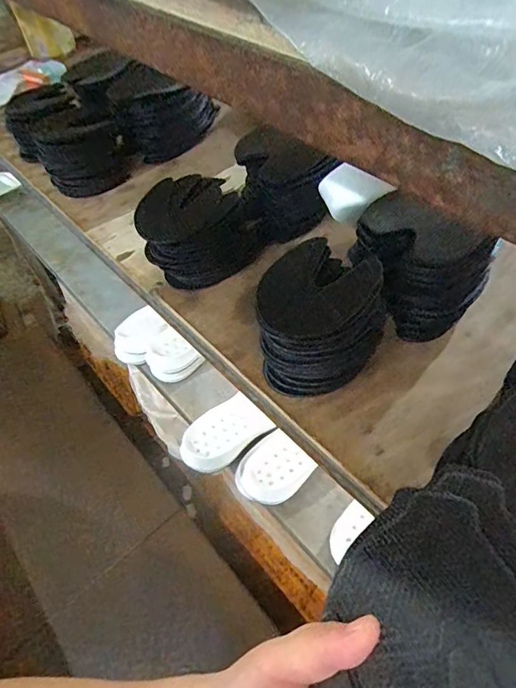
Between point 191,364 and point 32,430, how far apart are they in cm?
116.1

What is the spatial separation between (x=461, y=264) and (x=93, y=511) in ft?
4.56

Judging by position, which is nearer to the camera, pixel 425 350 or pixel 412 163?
pixel 412 163

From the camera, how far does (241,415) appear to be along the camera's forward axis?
2.569 feet

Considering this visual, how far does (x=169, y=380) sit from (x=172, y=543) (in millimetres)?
640

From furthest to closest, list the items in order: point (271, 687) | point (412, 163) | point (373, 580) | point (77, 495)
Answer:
1. point (77, 495)
2. point (373, 580)
3. point (271, 687)
4. point (412, 163)

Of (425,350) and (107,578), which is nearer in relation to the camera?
(425,350)

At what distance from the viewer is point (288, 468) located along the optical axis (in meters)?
0.72

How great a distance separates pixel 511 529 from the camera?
23.5 cm

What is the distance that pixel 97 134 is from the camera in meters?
0.65

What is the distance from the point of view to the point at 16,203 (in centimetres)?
136.7

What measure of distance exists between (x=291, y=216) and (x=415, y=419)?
270mm

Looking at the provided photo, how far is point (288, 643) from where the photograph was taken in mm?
213

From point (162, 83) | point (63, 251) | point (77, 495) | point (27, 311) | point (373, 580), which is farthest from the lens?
point (27, 311)

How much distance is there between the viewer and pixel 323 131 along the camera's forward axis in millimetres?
172

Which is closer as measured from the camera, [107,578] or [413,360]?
[413,360]

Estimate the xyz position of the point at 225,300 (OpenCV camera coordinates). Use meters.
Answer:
(-0.038, -0.050, 0.513)

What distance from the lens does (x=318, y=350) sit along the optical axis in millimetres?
395

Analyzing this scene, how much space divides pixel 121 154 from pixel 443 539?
70.8 cm

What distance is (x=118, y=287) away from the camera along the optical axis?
3.726 ft

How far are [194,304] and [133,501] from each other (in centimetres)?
108.6

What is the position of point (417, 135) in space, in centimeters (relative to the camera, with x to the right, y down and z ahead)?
(5.1, -6.6, 14.1)

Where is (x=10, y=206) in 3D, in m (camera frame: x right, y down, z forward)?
(-0.775, -0.429, 1.400)
